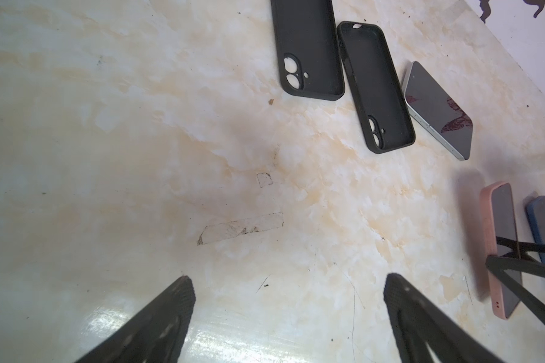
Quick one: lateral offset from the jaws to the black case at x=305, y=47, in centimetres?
right: 2.2 cm

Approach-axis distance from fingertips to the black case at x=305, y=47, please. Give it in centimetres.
about 18.4 cm

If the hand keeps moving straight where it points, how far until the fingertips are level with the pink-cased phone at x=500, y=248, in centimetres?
about 11.7 cm

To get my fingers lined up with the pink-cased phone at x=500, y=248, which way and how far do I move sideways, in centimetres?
right: 25.9 cm

